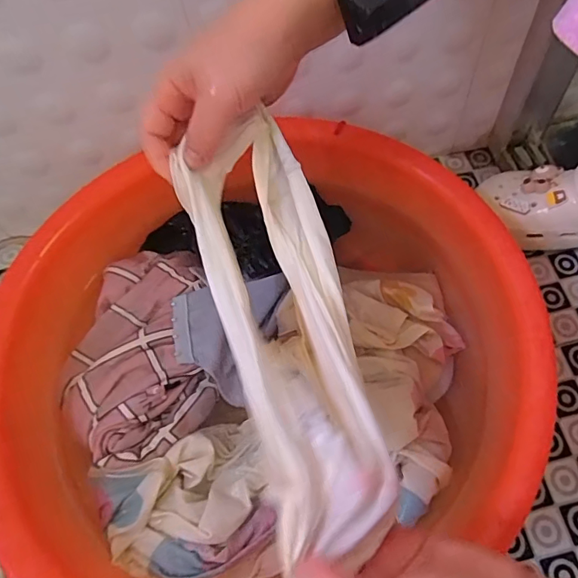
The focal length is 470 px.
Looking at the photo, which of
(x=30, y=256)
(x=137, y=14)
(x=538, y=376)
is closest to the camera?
(x=538, y=376)

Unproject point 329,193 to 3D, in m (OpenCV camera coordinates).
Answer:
(0.046, -0.105, 0.508)

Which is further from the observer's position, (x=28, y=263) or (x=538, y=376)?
(x=28, y=263)

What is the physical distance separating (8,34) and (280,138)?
25.4 cm

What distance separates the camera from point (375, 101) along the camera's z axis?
52.3 centimetres

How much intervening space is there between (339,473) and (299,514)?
0.088 feet

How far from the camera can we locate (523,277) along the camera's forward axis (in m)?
0.366

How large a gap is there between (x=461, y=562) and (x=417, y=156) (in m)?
0.346

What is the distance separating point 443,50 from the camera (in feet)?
1.568

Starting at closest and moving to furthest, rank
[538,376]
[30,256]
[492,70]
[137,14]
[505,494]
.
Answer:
[505,494], [538,376], [137,14], [30,256], [492,70]

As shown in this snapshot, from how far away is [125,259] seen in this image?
49.1 cm

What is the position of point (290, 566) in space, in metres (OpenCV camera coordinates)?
(0.001, 0.123, 0.208)

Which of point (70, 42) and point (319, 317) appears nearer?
point (319, 317)

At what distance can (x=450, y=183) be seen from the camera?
42.2cm

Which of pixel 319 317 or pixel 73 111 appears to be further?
pixel 73 111

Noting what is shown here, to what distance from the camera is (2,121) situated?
0.468m

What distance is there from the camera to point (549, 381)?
1.082 ft

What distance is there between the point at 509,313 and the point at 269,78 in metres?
0.257

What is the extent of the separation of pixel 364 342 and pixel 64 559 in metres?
0.279

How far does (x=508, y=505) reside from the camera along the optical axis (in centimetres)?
30.0

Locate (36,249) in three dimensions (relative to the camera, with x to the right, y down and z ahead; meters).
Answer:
(-0.226, -0.036, 0.445)

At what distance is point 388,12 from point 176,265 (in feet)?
1.009

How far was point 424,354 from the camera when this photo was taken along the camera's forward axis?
0.423 meters
